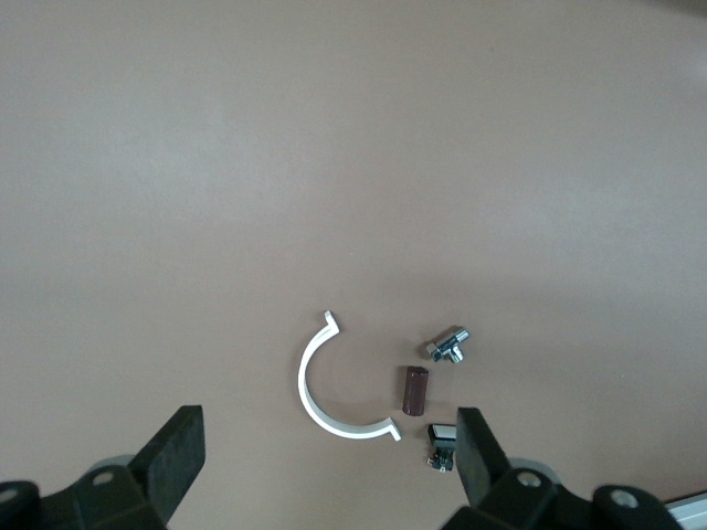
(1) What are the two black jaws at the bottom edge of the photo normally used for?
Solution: Gripping and picking up objects
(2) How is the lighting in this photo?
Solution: Soft and fairly even, slightly dim
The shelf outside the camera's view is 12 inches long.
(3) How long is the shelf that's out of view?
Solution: The shelf is 12 inches long.
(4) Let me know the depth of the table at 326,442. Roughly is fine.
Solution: About 60cm
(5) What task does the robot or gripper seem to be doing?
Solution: Probably picking up or sorting small parts
